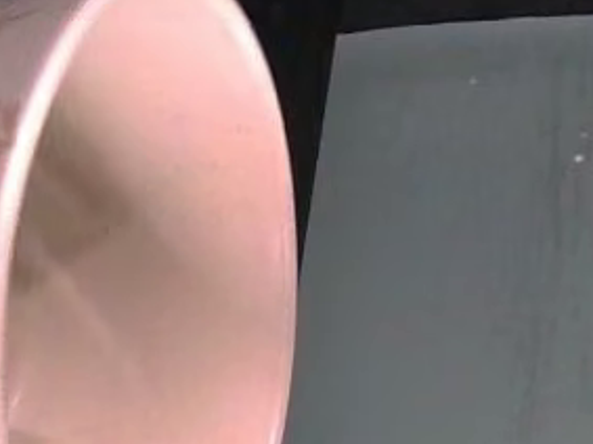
Operator: For my depth test, please say which of the point at (229,99) and the point at (290,36) is the farther object.
Robot: the point at (290,36)
Operator: is the camera less than 140 centimeters away from the point at (434,325)
(yes/no)
Robot: yes
Operator: How far from the camera would you say the point at (577,181) is?
Robot: 79.8 centimeters
Operator: How far is the point at (70,1) from me, looking through this camera?
Robot: 12.0 centimeters
Operator: What's the camera depth reading for the point at (522,84)?
Robot: 85.8 centimeters
Operator: distance camera the point at (420,319)
Robot: 77.8 centimeters
